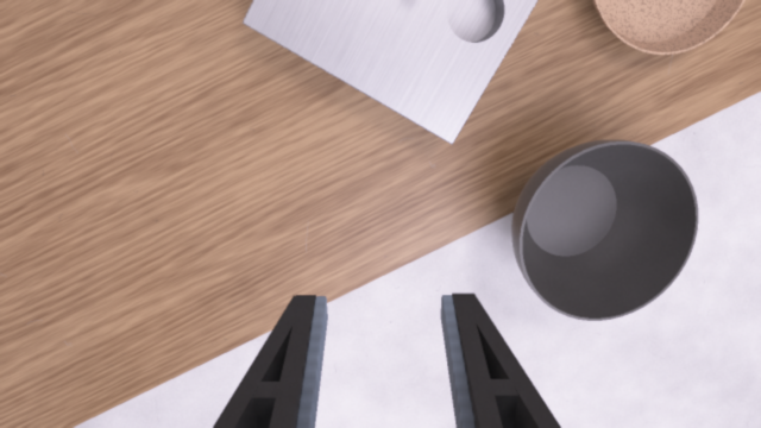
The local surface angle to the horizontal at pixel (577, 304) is 79°.
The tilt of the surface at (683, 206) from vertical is 7°.
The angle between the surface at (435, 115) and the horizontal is 0°.
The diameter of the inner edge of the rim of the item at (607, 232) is 9.0cm.
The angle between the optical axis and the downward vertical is 18°.
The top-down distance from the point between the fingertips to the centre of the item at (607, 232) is 14.2cm.
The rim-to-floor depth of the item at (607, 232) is 4.2cm.
